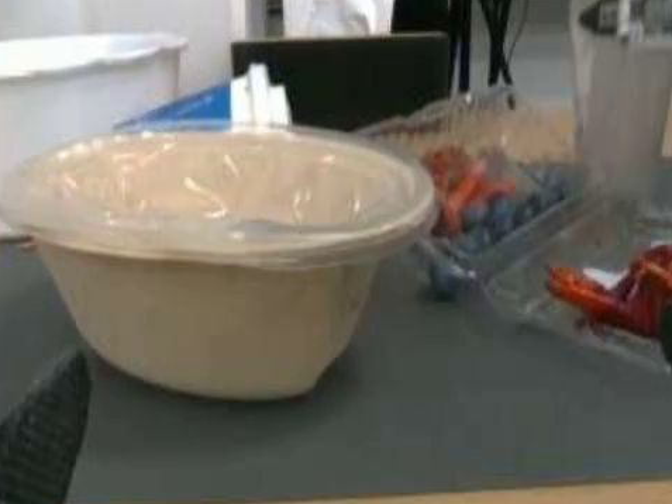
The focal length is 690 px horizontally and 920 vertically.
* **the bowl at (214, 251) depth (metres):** 0.231
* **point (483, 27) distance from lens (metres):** 2.759
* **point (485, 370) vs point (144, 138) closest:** point (485, 370)
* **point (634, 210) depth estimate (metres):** 0.491
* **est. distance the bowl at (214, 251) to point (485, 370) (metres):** 0.143
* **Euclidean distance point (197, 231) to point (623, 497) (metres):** 0.162
